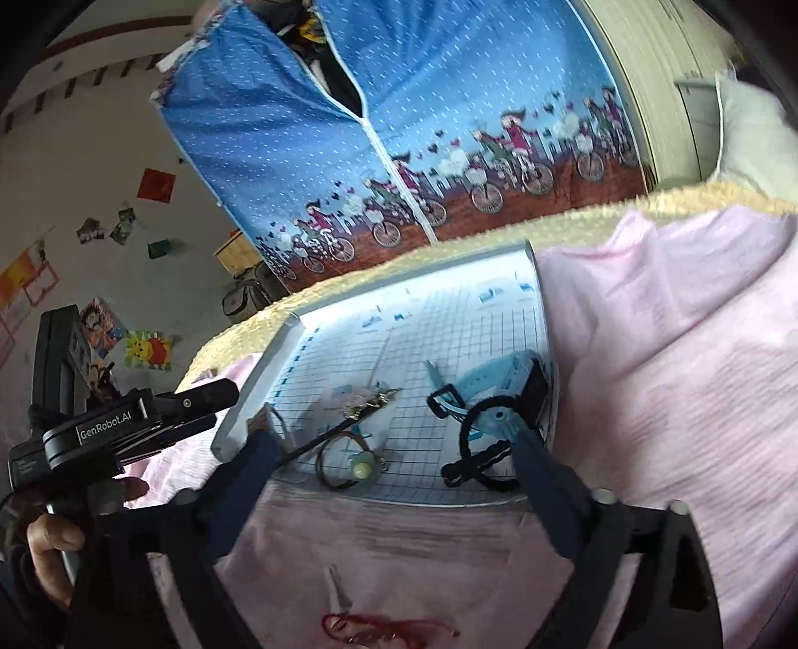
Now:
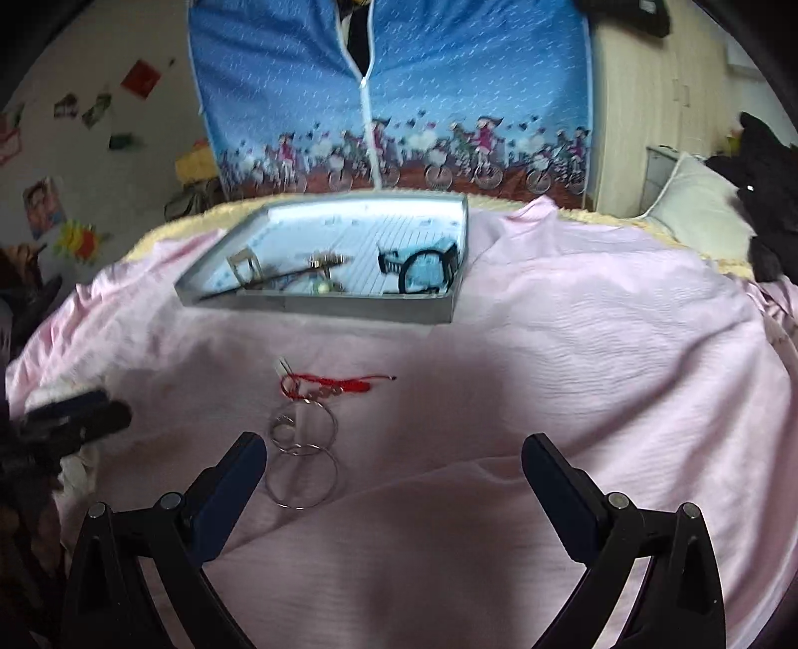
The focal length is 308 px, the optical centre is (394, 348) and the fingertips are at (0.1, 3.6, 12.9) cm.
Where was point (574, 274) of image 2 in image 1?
[713, 353]
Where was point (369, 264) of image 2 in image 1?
[423, 397]
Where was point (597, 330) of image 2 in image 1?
[751, 462]
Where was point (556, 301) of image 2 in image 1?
[696, 420]
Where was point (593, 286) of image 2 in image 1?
[743, 369]
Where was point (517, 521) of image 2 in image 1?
out of view
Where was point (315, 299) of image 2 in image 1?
[353, 497]
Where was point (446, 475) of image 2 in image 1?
out of view
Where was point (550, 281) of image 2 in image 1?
[686, 381]
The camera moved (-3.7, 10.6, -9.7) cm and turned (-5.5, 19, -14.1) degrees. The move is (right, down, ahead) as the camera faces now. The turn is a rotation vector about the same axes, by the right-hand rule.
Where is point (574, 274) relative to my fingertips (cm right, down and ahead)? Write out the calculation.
Match in image 1: (713, 353)
Lens distortion: too large to triangulate
Estimated depth ≈ 26.3 cm
Right of the camera ≈ 18.1 cm
Down from the camera ≈ -7.4 cm
Offset = (right, down, depth) - fingertips = (18.1, -7.4, 26.3) - (0.1, 3.6, 12.9) = (18.0, -11.0, 13.4) cm
Between the fingers? no
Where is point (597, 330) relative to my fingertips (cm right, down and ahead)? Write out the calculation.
Match in image 1: (751, 462)
Lens distortion: too large to triangulate
Estimated depth ≈ 22.1 cm
Right of the camera ≈ 17.4 cm
Down from the camera ≈ -1.5 cm
Offset = (right, down, depth) - fingertips = (17.4, -1.5, 22.1) - (0.1, 3.6, 12.9) = (17.3, -5.1, 9.2) cm
Between the fingers? no
